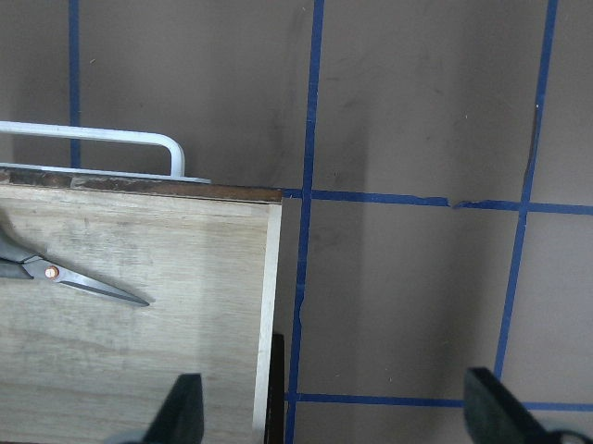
1. Is the white bar handle less than 100 millimeters away from the gripper tips or not?
A) Yes
B) No
B) No
2. For alignment with the scissors at (21, 263), would you move the gripper left or right?
A) right
B) left
B) left
3. How far must the jaws travel forward to reach the level of the scissors at (21, 263)?
A) 182 millimeters
B) 127 millimeters
A) 182 millimeters
